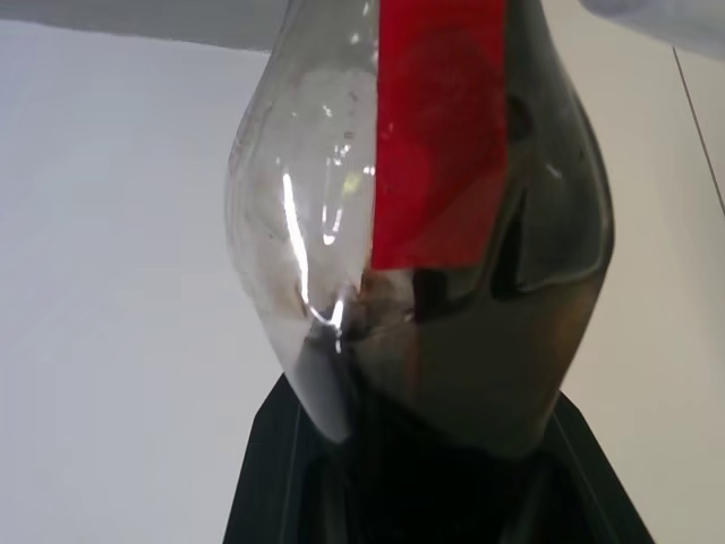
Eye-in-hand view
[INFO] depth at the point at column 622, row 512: 6.0 centimetres.
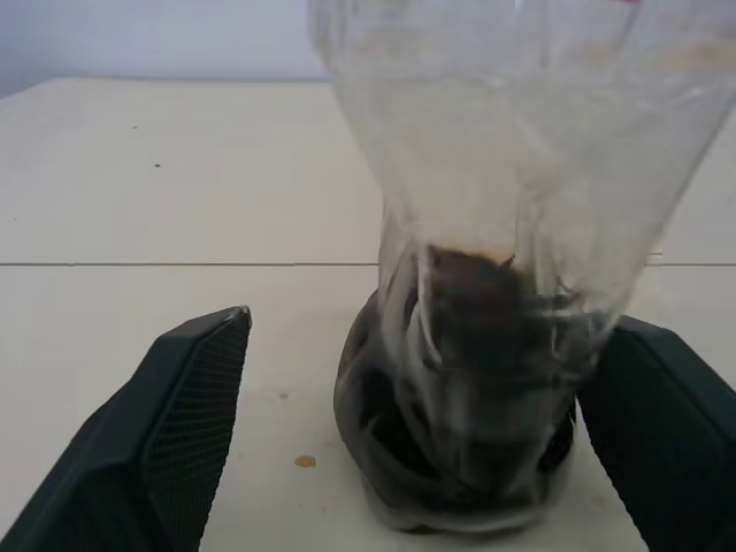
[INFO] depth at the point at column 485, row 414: 6.8 centimetres.
